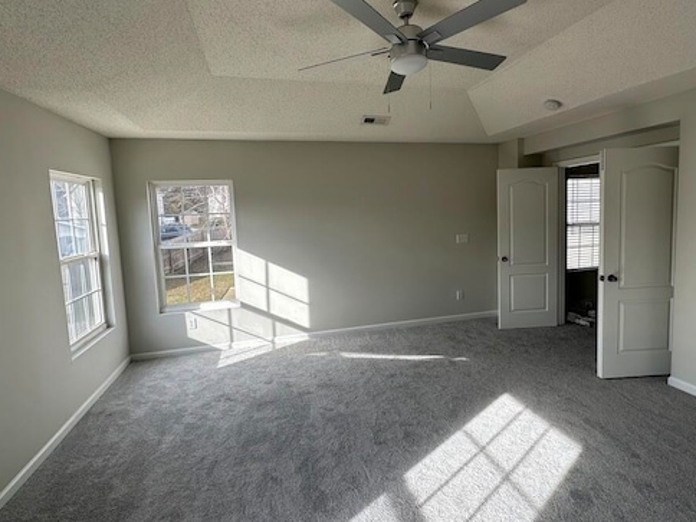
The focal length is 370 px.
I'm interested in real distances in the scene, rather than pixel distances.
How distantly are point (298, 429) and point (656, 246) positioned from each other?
3205 millimetres

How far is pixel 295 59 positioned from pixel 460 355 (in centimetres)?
311

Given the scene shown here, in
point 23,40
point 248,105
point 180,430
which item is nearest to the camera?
point 23,40

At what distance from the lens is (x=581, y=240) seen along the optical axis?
492 centimetres

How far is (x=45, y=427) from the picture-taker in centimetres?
255

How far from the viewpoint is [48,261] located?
2687mm

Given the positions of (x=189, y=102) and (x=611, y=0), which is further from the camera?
(x=189, y=102)

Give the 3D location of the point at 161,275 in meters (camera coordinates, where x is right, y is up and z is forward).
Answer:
(-2.04, -0.14, 4.20)

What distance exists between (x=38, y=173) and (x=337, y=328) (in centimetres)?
318

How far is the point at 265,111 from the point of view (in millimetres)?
3403

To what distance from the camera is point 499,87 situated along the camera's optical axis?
3234 mm

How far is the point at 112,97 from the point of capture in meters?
2.66

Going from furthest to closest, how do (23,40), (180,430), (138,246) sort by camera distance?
(138,246), (180,430), (23,40)

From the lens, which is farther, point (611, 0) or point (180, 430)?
point (180, 430)

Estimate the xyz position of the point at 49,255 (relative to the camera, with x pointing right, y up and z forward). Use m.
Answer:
(-2.10, 0.05, 2.71)

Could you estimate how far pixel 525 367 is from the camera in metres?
3.47

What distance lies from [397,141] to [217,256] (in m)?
2.54

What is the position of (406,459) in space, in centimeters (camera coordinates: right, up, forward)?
(36, -120, 231)

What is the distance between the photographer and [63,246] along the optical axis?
10.2 feet

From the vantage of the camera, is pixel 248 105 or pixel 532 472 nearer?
pixel 532 472

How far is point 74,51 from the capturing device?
2042 mm

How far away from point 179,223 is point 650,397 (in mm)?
4651

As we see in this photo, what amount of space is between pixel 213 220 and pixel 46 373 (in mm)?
2102
